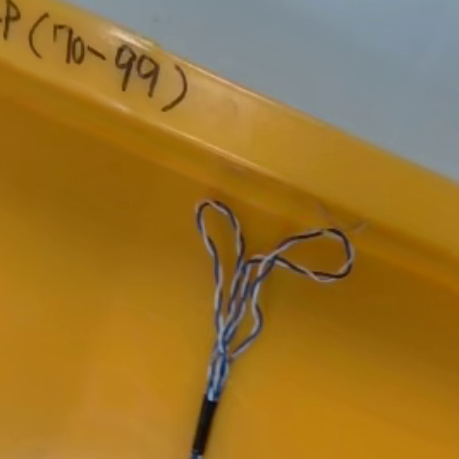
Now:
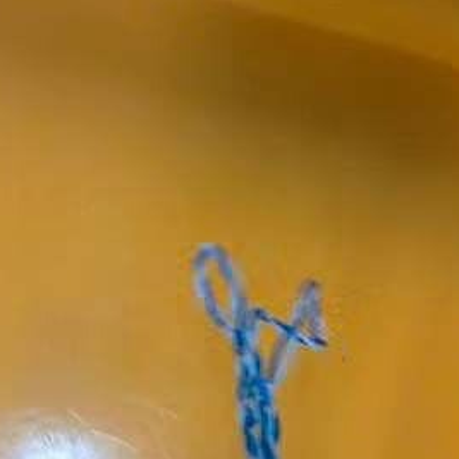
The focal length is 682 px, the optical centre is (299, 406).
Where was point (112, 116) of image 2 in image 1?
[269, 320]
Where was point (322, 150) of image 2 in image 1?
[425, 368]
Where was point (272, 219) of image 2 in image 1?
[376, 414]
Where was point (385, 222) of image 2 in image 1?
out of view
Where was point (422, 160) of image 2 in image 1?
out of view
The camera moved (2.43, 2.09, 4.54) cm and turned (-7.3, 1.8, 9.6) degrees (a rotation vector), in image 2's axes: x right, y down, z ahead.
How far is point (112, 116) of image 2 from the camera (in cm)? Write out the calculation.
Same point in image 1: (269, 320)
Lens distortion: small
Corrected for the turn = (269, 320) rotated by (7.3, -1.8, -9.6) degrees = (225, 238)
Shift in y = 238 - 116 = 122 px
Pixels from centre = 238 - 406 = -168 px
Depth = (focal length * move down - pixels from centre * move ahead) / shift = (682 * 2.09 - (-168) * 4.54) / 122 = (1425.38 - (-762.72)) / 122 = 2188.1 / 122 = 17.9 cm
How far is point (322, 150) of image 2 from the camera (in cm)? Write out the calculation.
Same point in image 1: (425, 368)
Lens distortion: small
Corrected for the turn = (425, 368) rotated by (7.3, -1.8, -9.6) degrees = (390, 261)
Shift in y = 261 - 150 = 111 px
Pixels from centre = 261 - 406 = -145 px
Depth = (focal length * move down - pixels from centre * move ahead) / shift = (682 * 2.09 - (-145) * 4.54) / 111 = (1425.38 - (-658.3)) / 111 = 2083.68 / 111 = 18.8 cm
